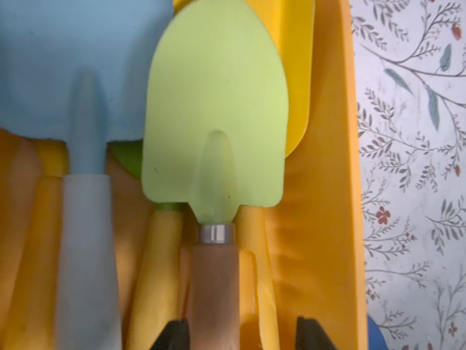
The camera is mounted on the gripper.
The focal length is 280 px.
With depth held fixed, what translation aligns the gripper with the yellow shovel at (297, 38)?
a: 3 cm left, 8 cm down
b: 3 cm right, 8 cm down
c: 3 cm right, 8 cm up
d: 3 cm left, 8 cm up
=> c
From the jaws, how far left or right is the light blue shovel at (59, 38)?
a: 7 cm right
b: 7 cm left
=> b
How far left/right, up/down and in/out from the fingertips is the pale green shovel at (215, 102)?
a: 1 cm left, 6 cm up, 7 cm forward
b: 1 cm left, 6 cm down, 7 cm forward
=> a
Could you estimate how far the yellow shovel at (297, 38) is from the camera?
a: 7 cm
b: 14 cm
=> b
